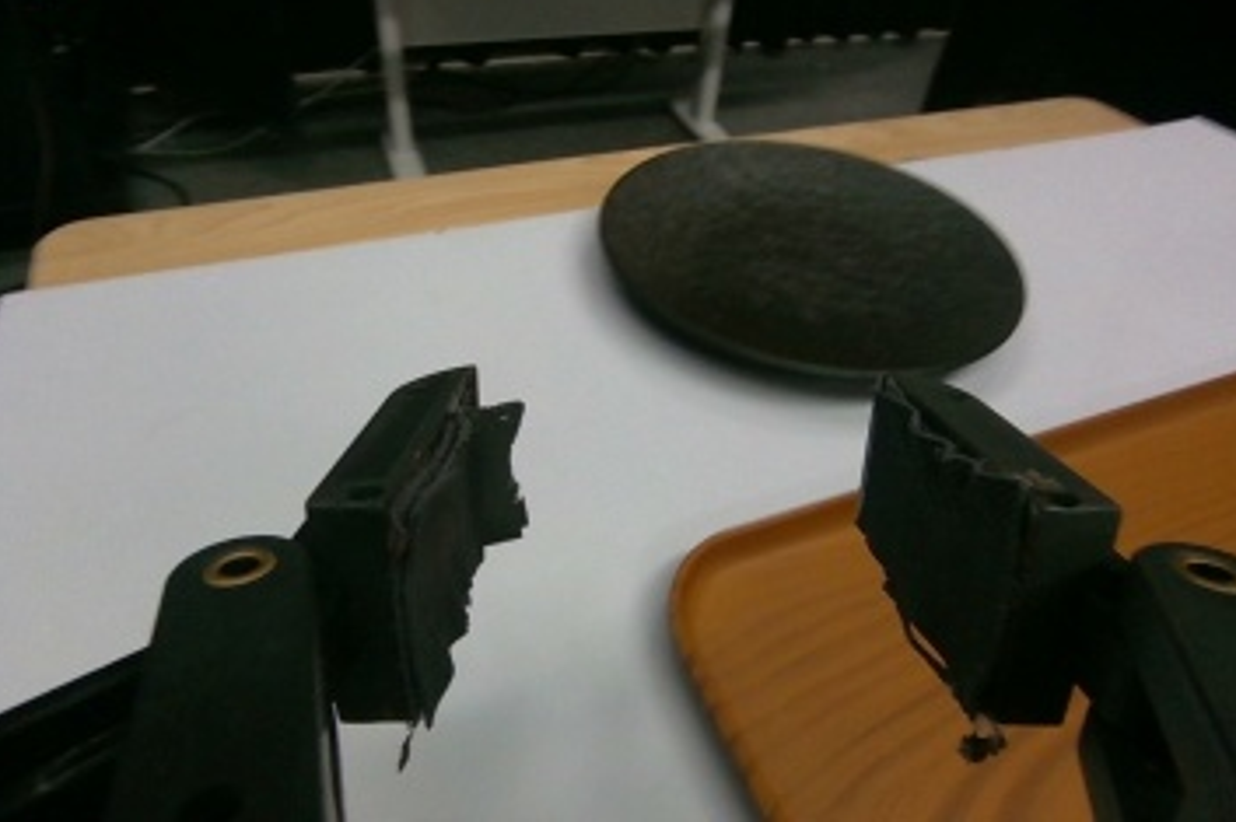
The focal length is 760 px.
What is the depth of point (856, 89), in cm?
213.0
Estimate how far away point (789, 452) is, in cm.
30.5
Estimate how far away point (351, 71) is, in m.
1.776
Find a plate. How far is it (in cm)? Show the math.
Position in the image: (810, 260)
Edge pixels: (601, 234), (1025, 287)
Size in pixels = √((1025 − 601)² + (287 − 234)²) = 427 px
Actual size ≈ 20.5 cm
Distance = focal length × actual size / size in pixels = 760 × 20.5 / 427 = 36.5 cm
